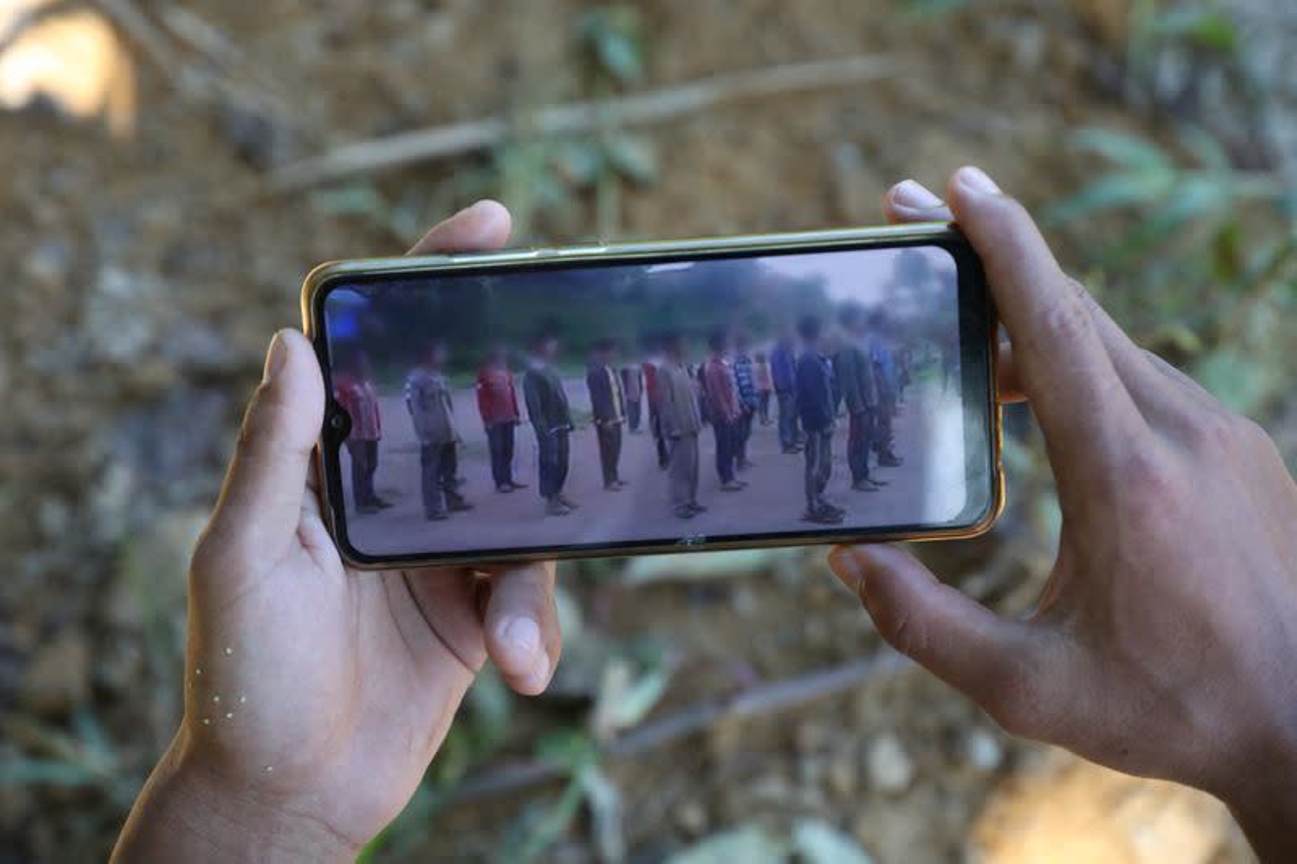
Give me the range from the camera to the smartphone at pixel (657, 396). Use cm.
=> 44.8
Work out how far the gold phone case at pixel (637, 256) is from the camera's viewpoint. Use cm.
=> 44.4
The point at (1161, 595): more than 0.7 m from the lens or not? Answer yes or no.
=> no
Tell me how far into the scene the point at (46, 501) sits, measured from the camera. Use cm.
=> 64.3
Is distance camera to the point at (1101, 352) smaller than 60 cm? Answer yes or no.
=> yes
